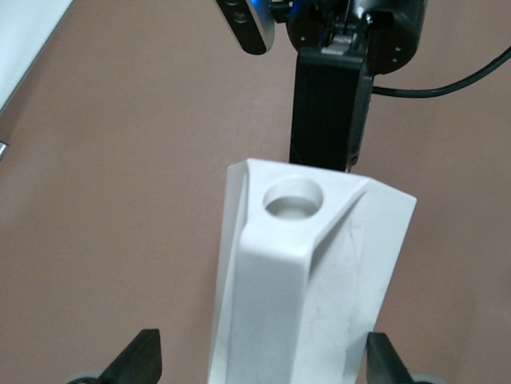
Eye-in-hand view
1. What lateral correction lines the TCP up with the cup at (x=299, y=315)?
0.6 inches to the right, more or less.
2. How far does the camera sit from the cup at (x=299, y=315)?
The depth is 4.6 inches.
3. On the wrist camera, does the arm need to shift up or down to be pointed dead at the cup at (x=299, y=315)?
Head up to aim at the cup at (x=299, y=315).
